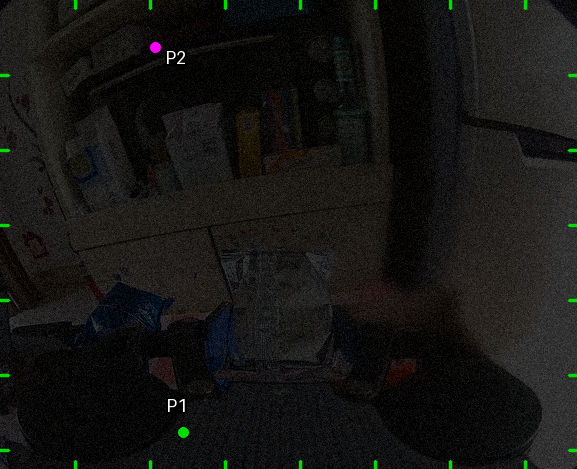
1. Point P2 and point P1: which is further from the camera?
Point P2
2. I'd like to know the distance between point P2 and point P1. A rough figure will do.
About 47 cm
